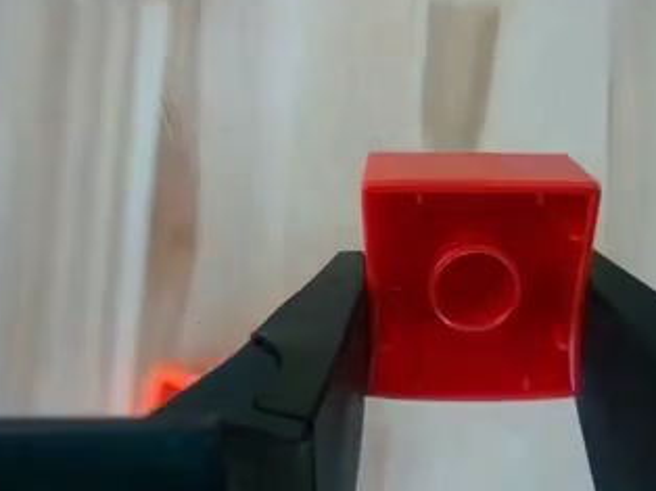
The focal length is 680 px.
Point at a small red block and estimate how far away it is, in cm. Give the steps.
Location: (479, 216)
Opposite edges: (366, 276), (590, 276)
Size in pixels = 590 - 366 = 224 px
True size ~ 3.2 cm
Distance from the camera = focal length * true size / size in pixels = 680 * 3.2 / 224 = 9.7 cm
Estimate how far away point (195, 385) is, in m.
0.065
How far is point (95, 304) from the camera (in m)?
0.219
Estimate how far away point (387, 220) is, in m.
0.094
